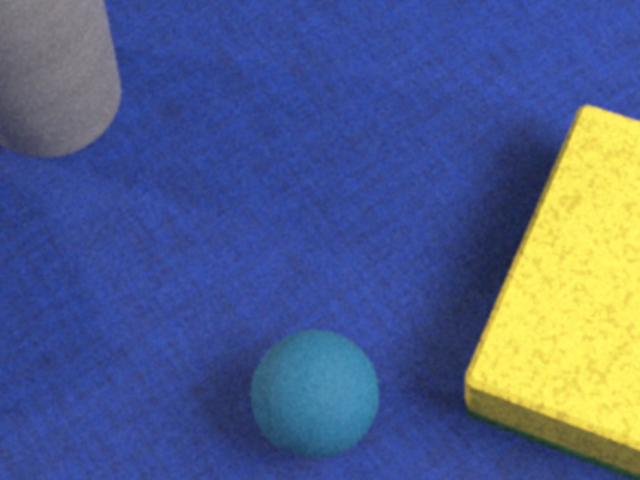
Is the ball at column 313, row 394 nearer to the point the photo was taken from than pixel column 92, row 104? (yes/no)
Yes

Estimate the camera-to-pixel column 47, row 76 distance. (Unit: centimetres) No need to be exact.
Approximately 47 cm

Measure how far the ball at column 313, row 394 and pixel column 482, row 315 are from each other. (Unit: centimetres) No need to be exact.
Approximately 8 cm

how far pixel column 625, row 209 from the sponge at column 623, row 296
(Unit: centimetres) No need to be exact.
Approximately 3 cm

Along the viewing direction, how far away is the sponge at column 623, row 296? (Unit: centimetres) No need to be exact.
Approximately 44 cm

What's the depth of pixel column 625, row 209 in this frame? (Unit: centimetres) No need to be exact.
Approximately 45 cm

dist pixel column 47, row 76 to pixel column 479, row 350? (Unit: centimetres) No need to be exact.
Approximately 17 cm

